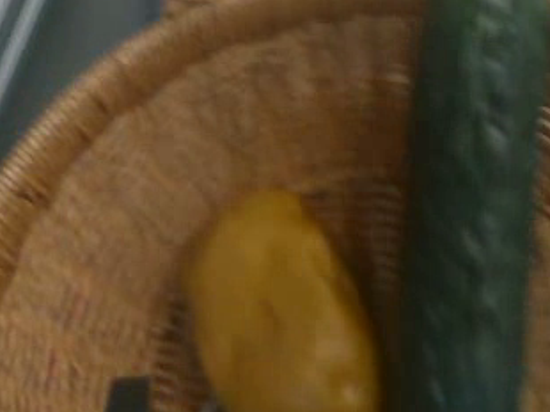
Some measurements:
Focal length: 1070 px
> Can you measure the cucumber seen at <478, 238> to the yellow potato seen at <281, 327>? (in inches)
about 2.7 inches
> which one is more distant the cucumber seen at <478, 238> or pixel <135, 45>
pixel <135, 45>
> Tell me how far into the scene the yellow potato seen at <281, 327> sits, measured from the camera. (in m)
about 0.336 meters
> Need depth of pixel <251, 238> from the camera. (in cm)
about 35.4 centimeters
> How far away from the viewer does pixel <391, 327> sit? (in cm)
about 34.7 centimeters
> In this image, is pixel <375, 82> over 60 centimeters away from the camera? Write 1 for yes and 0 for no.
0
